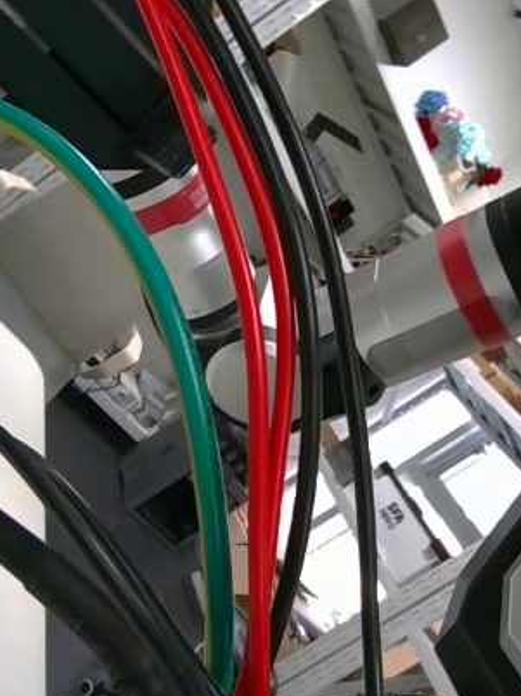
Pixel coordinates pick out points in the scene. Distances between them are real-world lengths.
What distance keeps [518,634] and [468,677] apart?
0.05 meters

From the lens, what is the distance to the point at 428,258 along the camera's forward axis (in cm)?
47.5

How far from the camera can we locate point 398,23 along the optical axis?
2666 mm

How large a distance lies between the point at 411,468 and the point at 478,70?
255.0 cm

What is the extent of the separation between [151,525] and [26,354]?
2.06 meters

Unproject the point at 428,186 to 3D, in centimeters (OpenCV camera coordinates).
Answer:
(75.5, -72.2, 313.4)

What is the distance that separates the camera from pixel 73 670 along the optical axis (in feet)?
5.82

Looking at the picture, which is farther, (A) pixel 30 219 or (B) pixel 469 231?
(A) pixel 30 219

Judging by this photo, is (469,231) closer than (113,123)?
No

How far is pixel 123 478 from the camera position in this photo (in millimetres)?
2925

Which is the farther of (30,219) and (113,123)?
(30,219)

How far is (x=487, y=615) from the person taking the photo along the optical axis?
0.943ft

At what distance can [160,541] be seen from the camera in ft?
9.31

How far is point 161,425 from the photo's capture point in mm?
3177

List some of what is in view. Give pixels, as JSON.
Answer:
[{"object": "harness", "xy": [258, 553]}]

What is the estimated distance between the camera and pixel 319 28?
3010 millimetres

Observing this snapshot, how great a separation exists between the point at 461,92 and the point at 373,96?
1.58 m

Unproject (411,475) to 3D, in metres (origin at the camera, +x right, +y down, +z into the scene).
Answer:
(1.009, 0.860, 4.506)
